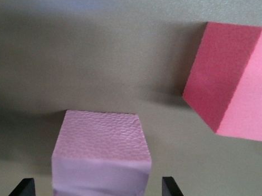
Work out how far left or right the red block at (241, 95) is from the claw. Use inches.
right: 3.0

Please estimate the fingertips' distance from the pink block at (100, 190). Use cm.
3.8

